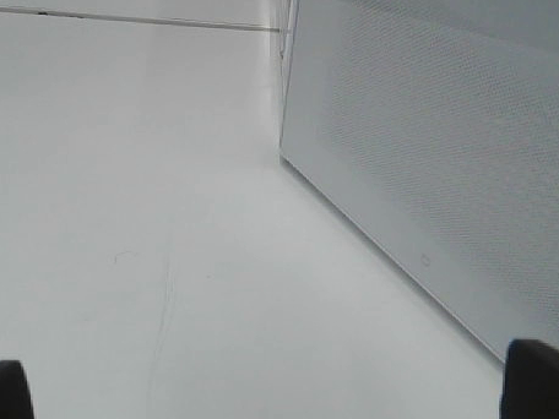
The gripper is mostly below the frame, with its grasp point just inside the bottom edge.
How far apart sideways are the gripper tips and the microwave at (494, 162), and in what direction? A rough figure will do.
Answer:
13 cm right
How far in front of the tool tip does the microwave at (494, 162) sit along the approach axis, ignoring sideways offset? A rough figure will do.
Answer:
24 cm
